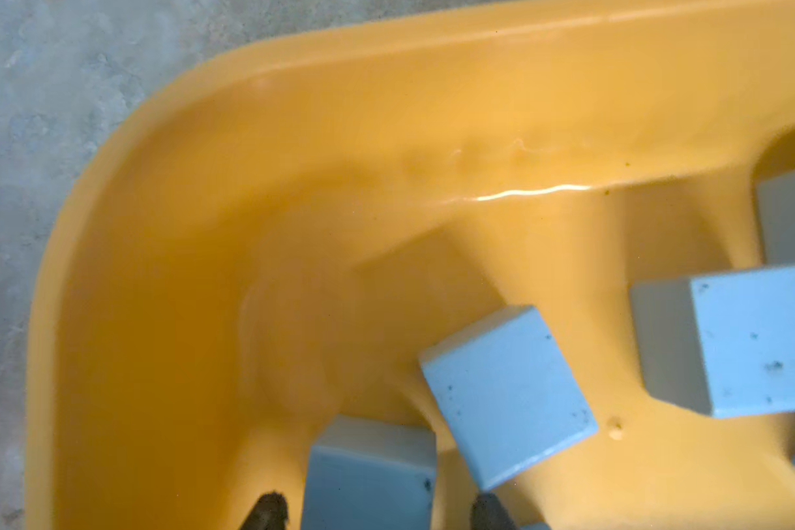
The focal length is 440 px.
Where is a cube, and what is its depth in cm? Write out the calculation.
Pixel: (367, 513)
Edges: (304, 504), (431, 519)
Span in the image = √((431 − 304)² + (519 − 504)²) = 128 px
True span ≈ 3.0 cm
Distance from the camera = focal length × true span / span in the image = 440 × 3.0 / 128 = 10.3 cm
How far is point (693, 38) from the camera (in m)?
0.077
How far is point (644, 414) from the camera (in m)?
0.124
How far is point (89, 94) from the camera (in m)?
0.154
